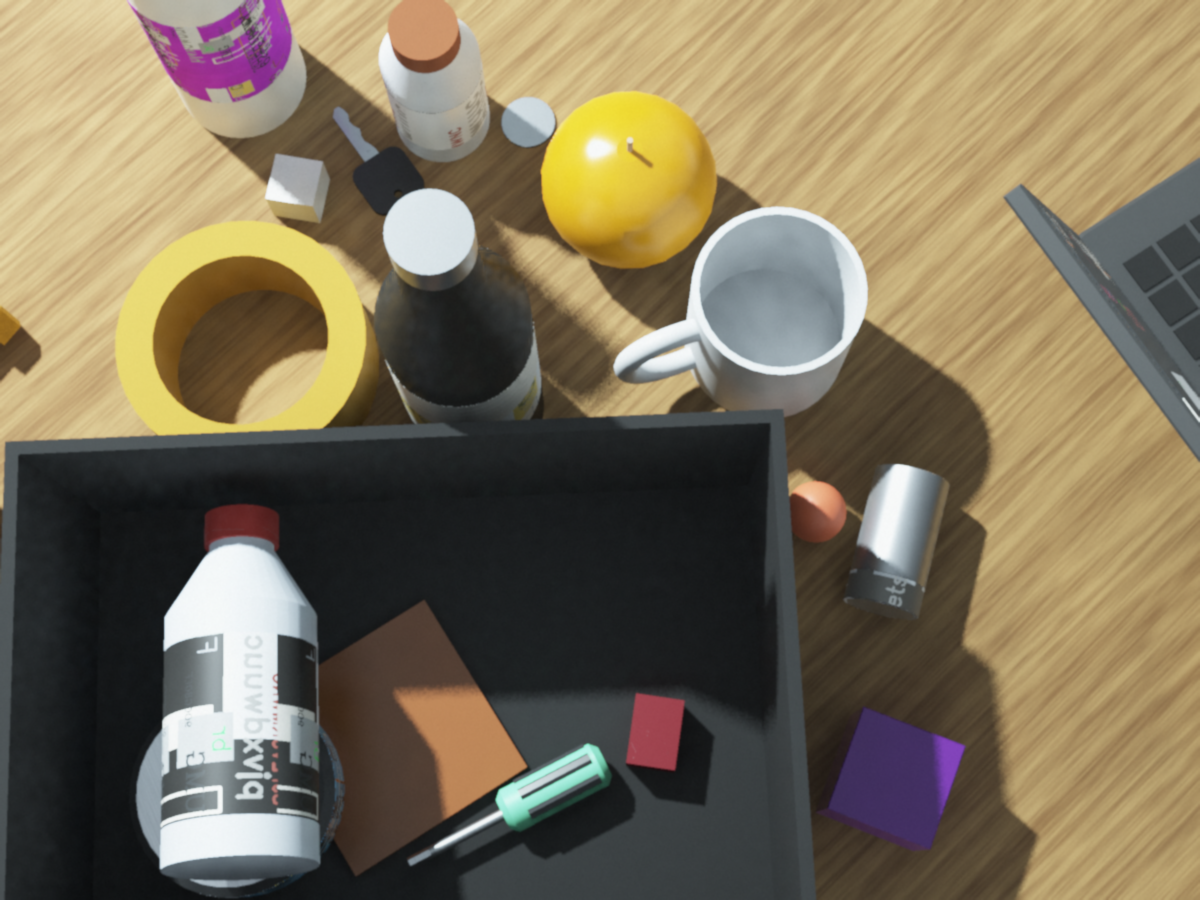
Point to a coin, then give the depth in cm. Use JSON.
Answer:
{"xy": [528, 122], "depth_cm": 86.1}

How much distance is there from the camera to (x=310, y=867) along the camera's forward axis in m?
0.715

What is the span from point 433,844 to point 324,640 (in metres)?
0.102

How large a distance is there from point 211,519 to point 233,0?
211 millimetres

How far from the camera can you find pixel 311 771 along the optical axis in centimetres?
71.0

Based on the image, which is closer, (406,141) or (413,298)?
(413,298)

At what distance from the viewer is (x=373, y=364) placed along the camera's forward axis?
0.817 meters

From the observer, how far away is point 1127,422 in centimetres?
82.9

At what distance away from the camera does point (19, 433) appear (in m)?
0.830

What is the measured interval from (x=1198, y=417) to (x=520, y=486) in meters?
0.290

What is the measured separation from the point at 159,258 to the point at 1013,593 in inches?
15.85

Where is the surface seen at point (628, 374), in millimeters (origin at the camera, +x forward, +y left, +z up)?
(786, -12, 32)

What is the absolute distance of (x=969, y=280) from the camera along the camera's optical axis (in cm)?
84.4

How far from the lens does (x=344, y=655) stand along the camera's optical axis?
79.9cm

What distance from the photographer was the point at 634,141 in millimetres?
784

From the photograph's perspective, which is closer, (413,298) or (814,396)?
(413,298)

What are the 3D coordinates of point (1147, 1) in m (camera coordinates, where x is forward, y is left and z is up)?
(0.876, -0.261, 0.214)

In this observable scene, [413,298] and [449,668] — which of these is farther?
[449,668]
